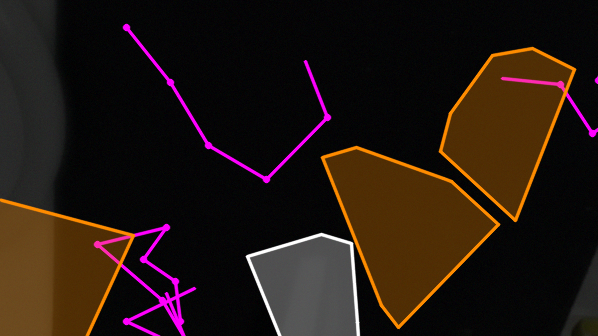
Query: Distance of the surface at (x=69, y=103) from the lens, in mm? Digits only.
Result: 520
